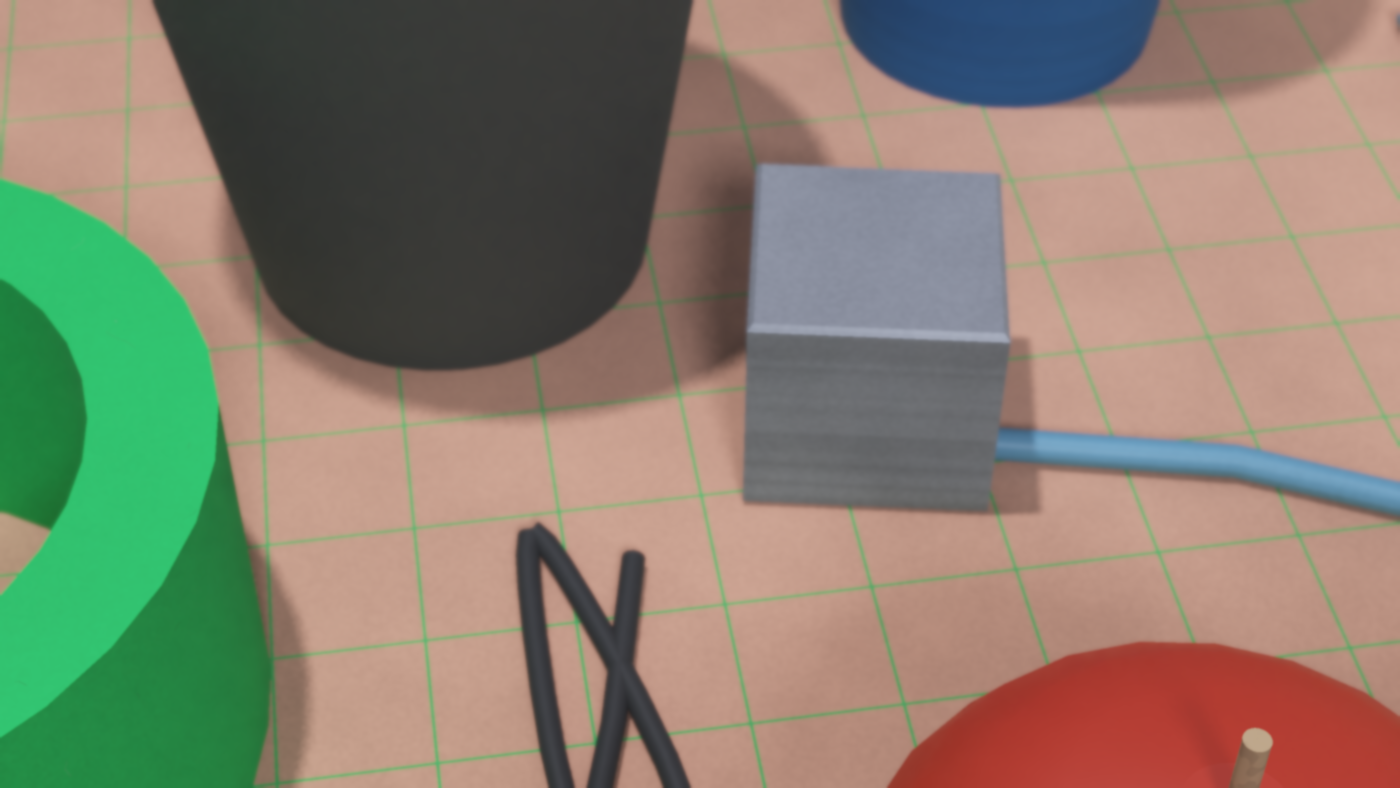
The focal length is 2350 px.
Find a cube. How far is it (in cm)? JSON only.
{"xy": [875, 337], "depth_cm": 29.6}
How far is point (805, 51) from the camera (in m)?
0.392
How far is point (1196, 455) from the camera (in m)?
0.321
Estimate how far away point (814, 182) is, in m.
0.316
